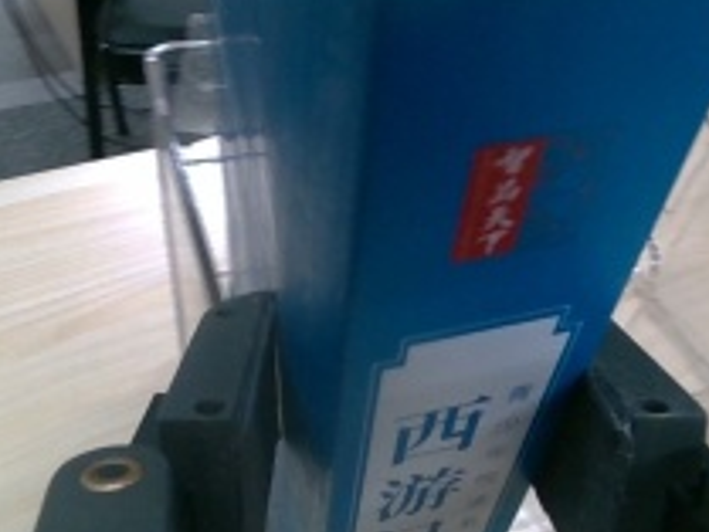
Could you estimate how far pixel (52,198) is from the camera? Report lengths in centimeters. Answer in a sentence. From the lens, pixel (52,198) is about 37.5 centimeters away.
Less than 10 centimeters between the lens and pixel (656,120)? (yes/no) yes
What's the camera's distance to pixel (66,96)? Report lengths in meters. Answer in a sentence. Relative to the camera, pixel (66,96) sits at a depth of 1.442 meters.
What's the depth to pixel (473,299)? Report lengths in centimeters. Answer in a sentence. Measured from the camera, pixel (473,299) is 6.6 centimeters away.
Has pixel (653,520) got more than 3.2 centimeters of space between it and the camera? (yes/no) yes
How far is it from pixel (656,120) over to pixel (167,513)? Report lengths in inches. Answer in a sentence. In the real scene, pixel (656,120) and pixel (167,513) are separated by 2.0 inches, point to point.
